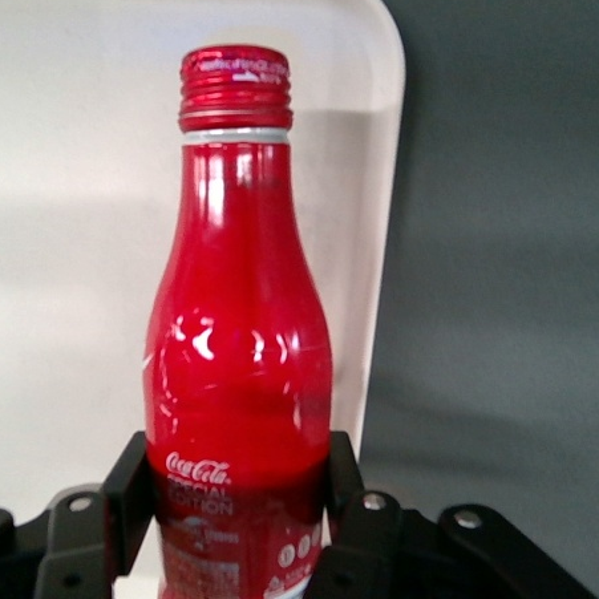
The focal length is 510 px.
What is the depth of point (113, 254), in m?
0.206
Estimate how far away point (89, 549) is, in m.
0.088
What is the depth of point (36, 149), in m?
0.203
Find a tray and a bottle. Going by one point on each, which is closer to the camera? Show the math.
Tray: at (8, 137), depth ~ 20.3 cm
Bottle: at (238, 347), depth ~ 12.2 cm
Compare the depths: 12.2 < 20.3
Answer: bottle
